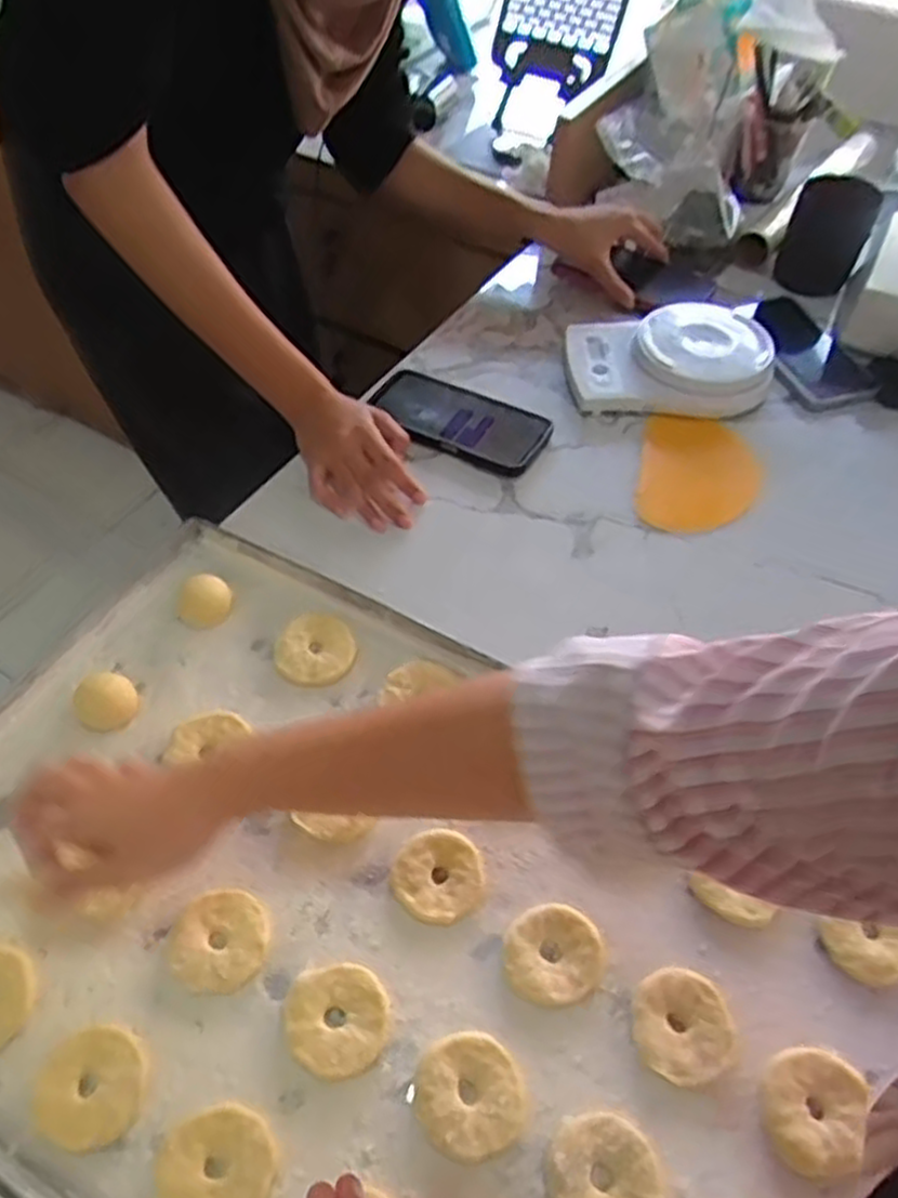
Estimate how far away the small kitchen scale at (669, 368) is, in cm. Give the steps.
Opposite edges: (564, 352), (775, 361)
True size ≈ 20.6 cm
Apparent size = sqrt((775 - 564)^2 + (361 - 352)^2) = 211 px
Focal length ≈ 790 px
Depth = focal length * true size / apparent size = 790 * 20.6 / 211 = 77.1 cm
